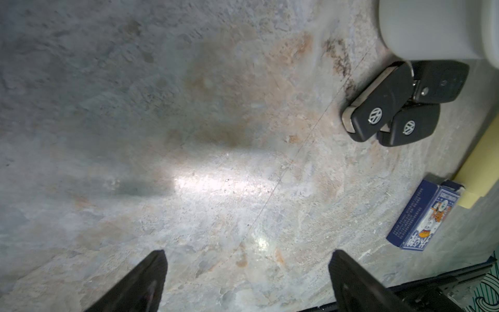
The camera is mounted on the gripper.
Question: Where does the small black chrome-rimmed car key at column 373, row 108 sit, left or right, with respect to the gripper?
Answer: Right

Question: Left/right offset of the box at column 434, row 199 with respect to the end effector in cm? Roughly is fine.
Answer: 23 centimetres right

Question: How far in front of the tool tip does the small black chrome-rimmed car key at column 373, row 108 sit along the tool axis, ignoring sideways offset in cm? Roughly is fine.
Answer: 8 centimetres

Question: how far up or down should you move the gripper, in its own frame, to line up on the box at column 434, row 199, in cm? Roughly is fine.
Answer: 5 centimetres down

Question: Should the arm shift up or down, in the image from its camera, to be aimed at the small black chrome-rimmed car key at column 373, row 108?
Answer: Up

